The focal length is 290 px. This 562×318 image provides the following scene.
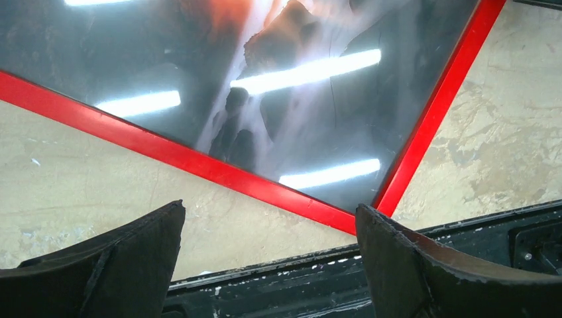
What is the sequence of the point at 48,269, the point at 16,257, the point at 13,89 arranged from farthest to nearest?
the point at 16,257 → the point at 13,89 → the point at 48,269

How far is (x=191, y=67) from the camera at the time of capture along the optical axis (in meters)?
0.251

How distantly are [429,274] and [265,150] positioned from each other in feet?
0.708

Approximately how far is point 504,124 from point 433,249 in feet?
1.061

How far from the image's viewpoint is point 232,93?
0.262 metres

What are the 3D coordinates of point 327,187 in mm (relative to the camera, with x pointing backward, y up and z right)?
(-295, -27, 44)

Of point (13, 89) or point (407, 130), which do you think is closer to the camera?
point (13, 89)

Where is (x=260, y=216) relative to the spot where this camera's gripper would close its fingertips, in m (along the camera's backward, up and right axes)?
(-0.147, -0.033, -0.018)

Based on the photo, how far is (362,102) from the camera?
286 millimetres

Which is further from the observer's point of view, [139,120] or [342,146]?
[342,146]

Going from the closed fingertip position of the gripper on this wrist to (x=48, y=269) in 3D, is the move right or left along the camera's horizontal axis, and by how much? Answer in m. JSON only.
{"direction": "left", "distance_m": 0.046}

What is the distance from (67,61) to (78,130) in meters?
0.057

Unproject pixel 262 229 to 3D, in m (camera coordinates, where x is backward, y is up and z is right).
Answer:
(-0.298, -0.071, -0.025)

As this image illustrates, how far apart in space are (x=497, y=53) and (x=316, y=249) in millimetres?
289

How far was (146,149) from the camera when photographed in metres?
0.248

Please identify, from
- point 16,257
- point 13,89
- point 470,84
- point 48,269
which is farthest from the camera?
point 470,84

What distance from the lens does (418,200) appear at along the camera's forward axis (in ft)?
1.069

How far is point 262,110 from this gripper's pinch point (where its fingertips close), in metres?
0.142

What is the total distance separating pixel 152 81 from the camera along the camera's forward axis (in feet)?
0.814

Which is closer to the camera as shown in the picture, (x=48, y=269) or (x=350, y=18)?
(x=48, y=269)

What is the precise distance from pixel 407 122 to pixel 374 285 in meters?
0.222

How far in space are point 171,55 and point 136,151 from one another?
8.9 cm

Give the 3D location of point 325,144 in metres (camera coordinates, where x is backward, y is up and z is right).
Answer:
(-0.288, 0.017, 0.041)

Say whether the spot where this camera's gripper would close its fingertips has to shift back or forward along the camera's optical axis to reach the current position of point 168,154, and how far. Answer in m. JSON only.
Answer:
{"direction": "forward", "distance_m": 0.105}

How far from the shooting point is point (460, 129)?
0.315 metres

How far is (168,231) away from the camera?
0.404ft

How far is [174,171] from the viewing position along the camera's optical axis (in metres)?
0.269
